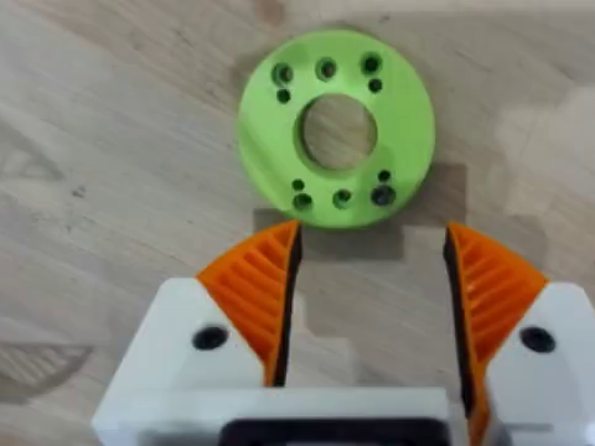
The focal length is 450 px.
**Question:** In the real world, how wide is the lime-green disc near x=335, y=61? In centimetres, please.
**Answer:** 8.7 cm

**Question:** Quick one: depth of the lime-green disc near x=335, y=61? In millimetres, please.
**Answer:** 193 mm

